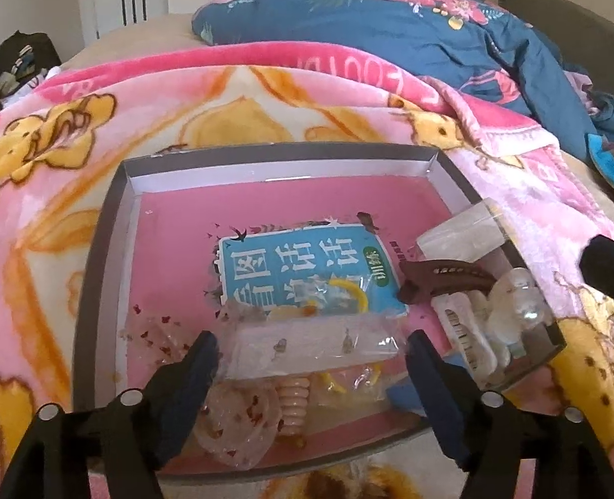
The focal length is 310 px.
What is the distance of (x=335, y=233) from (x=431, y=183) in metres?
0.14

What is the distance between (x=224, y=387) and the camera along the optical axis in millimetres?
130

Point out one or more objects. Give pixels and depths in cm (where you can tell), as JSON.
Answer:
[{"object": "shallow grey box", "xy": [101, 260], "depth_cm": 17.2}, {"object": "yellow ring", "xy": [352, 291]}, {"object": "blue floral duvet", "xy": [412, 17], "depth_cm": 38.1}, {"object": "pink patterned bracelet", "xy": [238, 425]}, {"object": "brown hair clip", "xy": [443, 280], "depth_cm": 19.8}, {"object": "pink cartoon blanket", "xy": [33, 199]}]

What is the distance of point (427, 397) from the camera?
0.274ft

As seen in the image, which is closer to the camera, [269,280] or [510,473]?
[510,473]

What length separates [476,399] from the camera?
0.07 meters

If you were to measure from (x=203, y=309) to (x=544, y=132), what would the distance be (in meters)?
0.58

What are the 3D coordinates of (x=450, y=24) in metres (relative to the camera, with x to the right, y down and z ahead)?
(0.239, -0.382, 0.383)

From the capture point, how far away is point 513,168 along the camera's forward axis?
34.8 cm

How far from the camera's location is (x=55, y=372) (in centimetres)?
14.2

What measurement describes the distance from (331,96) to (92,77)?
1.375ft

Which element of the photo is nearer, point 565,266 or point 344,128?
point 565,266

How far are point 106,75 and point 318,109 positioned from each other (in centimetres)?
39.2

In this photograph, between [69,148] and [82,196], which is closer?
[82,196]

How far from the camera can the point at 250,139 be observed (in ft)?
1.04

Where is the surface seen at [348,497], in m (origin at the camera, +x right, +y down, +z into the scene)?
(0.022, 0.131, 0.126)

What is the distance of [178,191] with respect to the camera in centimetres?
24.8

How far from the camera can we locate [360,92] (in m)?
0.39
